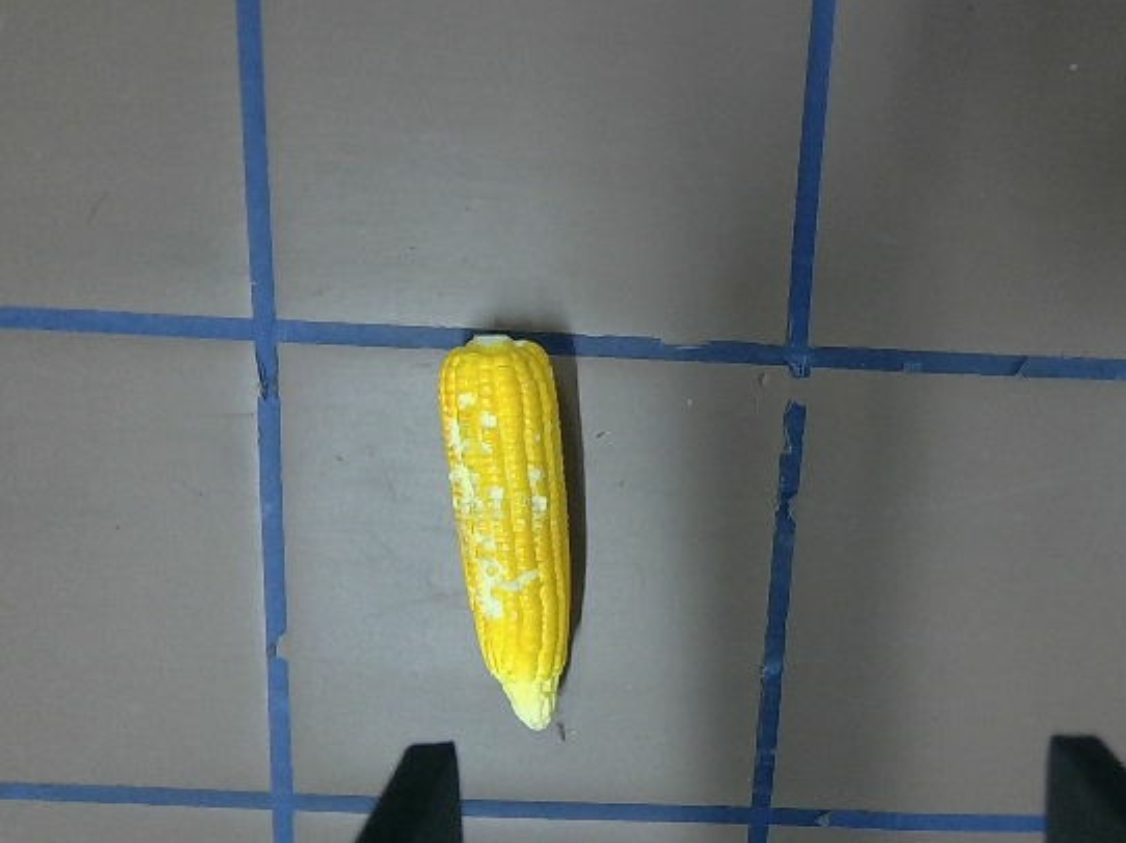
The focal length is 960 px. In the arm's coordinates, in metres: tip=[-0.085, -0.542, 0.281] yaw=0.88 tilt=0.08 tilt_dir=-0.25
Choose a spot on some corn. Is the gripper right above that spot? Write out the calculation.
Corn: pixel (507, 528)
Going straight down, the gripper lands at: (679, 425)
Error right in the image ≈ -0.075 m
Error up in the image ≈ -0.033 m
Image right, in the arm's axes = (cos(yaw), sin(yaw)) = (cos(0.88), sin(0.88)) = (0.637, 0.771)
Image up, in the arm's axes = (-sin(yaw), cos(yaw)) = (-0.771, 0.637)
Move = error right × image right + error up × image up = -0.075 × (0.637, 0.771) + (-0.033) × (-0.771, 0.637) = (-0.022, -0.079) m
Goal = tip + move = (-0.085, -0.542) + (-0.022, -0.079) = (-0.107, -0.621) m
Length of the move = √((-0.022)² + (-0.079)²) = 0.082 m
Lined up (within 0.02 m)? 0.082 ≥ 0.02, so no
